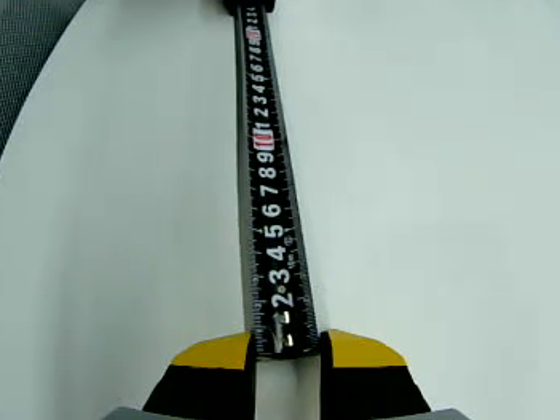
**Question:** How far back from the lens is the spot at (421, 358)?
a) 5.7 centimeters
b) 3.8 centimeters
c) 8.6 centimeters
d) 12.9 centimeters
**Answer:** d

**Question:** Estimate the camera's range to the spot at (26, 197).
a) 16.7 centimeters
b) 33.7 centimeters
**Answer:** a

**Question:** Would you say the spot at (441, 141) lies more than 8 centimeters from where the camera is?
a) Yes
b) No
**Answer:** a

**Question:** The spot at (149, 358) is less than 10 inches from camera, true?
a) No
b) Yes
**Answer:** b

